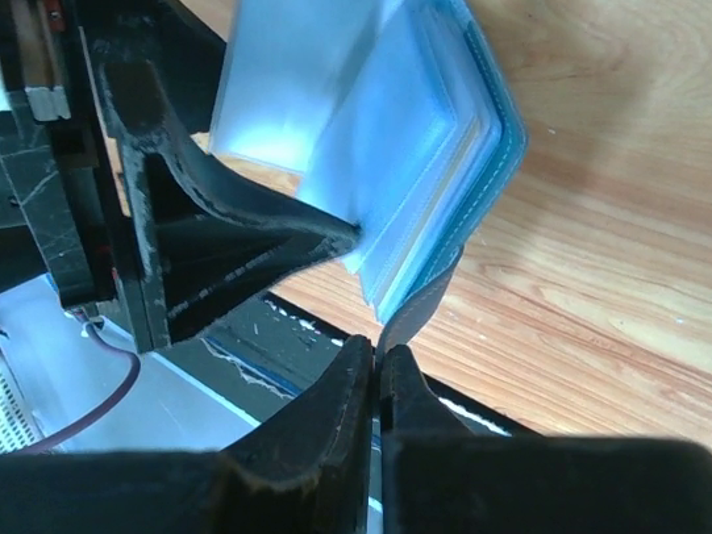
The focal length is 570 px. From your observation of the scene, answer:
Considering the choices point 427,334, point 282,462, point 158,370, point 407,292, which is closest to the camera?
point 282,462

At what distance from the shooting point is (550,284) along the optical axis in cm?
21.3

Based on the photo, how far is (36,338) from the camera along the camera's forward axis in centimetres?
68.9

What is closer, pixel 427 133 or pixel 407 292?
pixel 427 133

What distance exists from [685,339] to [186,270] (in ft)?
0.553

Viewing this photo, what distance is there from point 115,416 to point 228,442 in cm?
22.8

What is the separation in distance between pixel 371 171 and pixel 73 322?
1.585 ft

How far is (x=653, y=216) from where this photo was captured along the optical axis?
0.177 meters

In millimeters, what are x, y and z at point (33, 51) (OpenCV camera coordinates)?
(-67, -45, 125)

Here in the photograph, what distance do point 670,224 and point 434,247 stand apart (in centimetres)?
7.7

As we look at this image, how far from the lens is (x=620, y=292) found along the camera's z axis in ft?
0.642

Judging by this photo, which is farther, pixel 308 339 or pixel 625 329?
pixel 308 339

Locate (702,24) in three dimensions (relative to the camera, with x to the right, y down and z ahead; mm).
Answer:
(94, -66, 146)

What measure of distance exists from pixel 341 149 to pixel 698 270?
13.4 centimetres

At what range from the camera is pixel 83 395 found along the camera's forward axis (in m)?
0.680

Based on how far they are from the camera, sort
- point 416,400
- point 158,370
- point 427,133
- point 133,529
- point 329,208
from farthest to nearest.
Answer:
point 158,370
point 329,208
point 427,133
point 416,400
point 133,529

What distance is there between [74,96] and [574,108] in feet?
0.470

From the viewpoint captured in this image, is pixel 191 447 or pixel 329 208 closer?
pixel 329 208

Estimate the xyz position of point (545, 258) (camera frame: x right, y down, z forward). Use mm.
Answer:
(72, -3, 209)

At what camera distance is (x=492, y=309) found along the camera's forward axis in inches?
9.34

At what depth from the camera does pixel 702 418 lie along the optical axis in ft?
0.645

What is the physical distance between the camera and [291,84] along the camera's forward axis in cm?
22.0

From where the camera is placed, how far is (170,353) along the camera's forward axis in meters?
0.458
